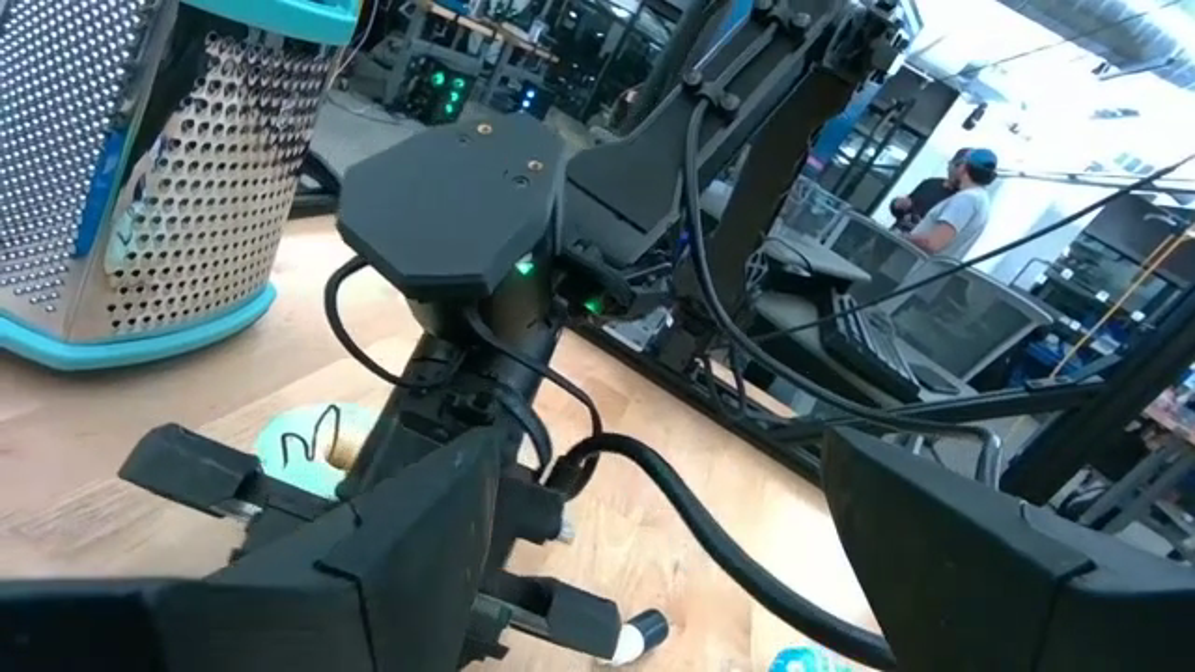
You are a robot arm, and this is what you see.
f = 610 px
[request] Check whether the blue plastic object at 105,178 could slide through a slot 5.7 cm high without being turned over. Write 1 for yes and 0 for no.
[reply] 0
